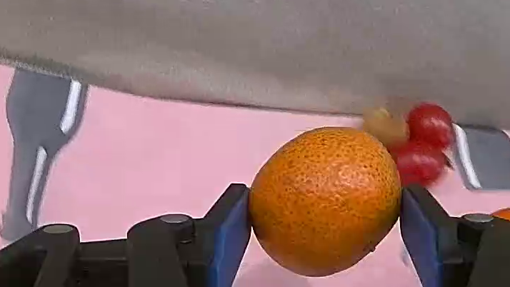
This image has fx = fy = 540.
What does the dimpled orange at pixel <326, 197> measure across?
Answer: 4.3 centimetres
